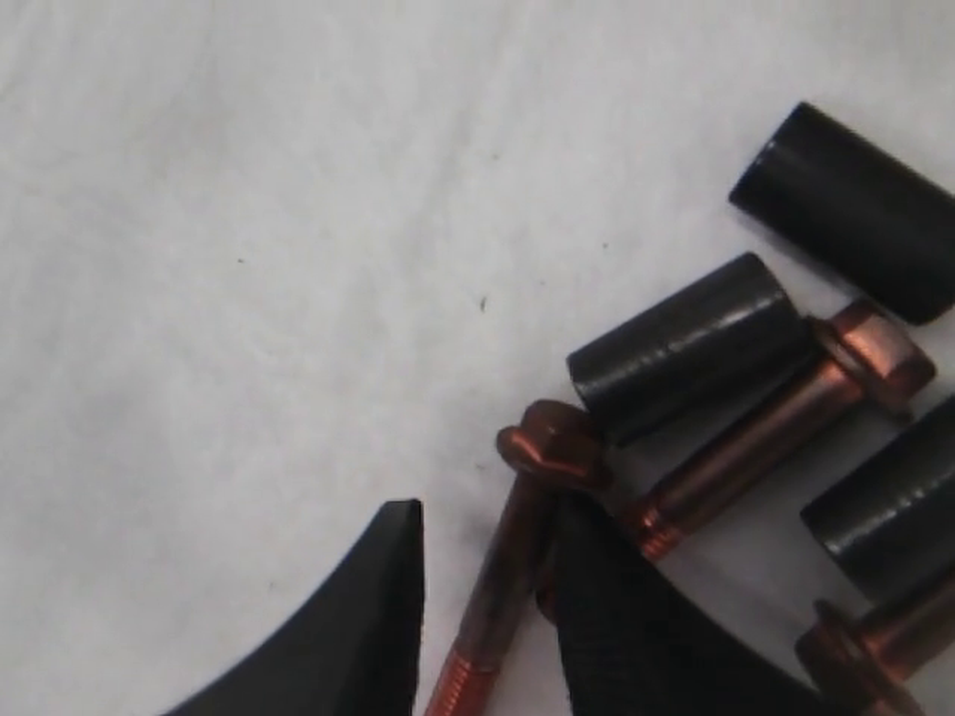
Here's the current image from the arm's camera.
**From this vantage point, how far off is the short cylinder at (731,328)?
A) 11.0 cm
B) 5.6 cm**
A)

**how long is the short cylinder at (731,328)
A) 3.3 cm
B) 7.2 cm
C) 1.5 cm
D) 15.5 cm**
A)

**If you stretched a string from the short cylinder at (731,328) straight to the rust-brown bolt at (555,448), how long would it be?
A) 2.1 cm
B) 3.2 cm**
B)

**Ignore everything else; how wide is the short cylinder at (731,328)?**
1.7 cm

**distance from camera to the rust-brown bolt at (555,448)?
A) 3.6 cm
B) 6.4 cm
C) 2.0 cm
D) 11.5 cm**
D)

